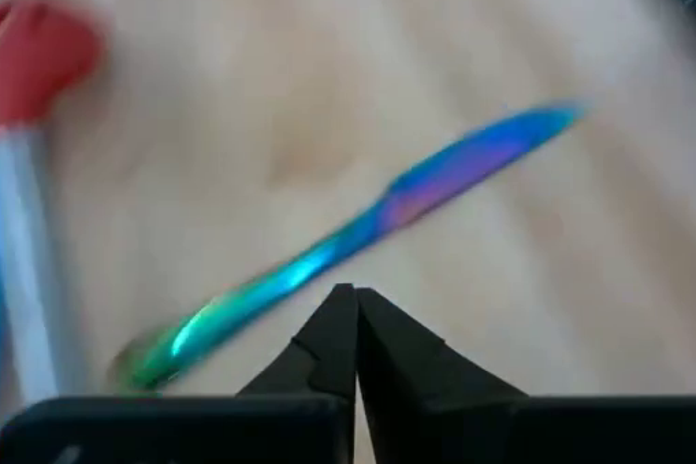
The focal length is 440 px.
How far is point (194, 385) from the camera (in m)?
0.164
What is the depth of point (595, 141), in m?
0.203
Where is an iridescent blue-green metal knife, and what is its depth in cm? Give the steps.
Location: (350, 230)
Edges: (113, 386), (560, 104)
Apparent span = sqrt((560 - 113)^2 + (386 - 104)^2) = 529 px
Physical span ≈ 23.0 cm
Distance from the camera = focal length * physical span / apparent span = 440 * 23.0 / 529 = 19.1 cm
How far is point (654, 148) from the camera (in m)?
0.202
